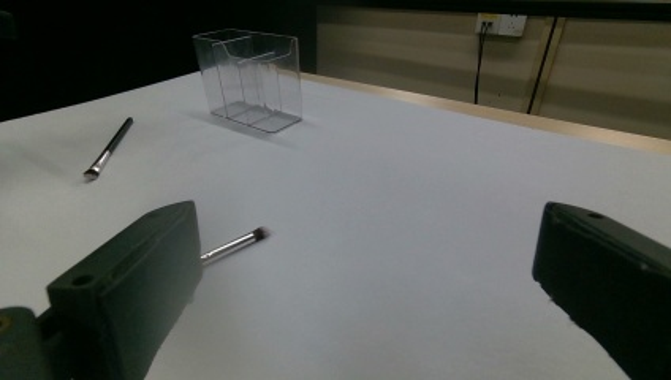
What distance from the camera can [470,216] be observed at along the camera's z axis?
0.886ft

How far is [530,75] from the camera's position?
4.365 feet

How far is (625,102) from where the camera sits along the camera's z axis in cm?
121.4

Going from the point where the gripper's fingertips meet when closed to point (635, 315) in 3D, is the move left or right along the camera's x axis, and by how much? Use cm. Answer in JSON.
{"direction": "right", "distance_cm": 4.7}

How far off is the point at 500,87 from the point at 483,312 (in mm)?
1437

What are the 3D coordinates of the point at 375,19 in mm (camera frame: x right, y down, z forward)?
(186, -772, 1561)

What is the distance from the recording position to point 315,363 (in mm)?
175

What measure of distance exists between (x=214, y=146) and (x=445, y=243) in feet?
0.890

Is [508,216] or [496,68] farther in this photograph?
[496,68]

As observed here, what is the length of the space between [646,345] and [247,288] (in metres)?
0.194

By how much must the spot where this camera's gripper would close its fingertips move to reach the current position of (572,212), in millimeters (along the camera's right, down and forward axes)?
(47, -1, -32)

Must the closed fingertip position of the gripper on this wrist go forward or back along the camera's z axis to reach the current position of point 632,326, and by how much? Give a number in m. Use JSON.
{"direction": "back", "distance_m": 0.048}

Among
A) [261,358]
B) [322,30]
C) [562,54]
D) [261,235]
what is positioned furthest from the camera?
[322,30]

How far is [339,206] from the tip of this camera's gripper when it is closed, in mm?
174

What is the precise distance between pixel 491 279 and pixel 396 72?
1543 millimetres

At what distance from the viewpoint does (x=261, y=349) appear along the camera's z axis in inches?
7.18

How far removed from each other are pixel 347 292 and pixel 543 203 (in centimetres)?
18.5

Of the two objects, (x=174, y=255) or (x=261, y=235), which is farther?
(x=261, y=235)

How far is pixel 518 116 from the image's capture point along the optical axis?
48.6 centimetres

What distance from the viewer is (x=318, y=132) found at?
0.412m

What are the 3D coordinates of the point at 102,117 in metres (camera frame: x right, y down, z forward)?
(-0.322, -0.099, 0.472)

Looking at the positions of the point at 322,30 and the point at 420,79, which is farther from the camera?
the point at 322,30

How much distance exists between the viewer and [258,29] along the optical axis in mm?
1156

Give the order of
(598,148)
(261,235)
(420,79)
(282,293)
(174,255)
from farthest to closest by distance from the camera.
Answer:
1. (420,79)
2. (598,148)
3. (261,235)
4. (282,293)
5. (174,255)

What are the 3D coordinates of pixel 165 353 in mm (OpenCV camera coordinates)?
(-90, 88, 182)

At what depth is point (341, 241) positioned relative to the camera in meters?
0.251

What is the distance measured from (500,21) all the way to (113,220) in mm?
1447
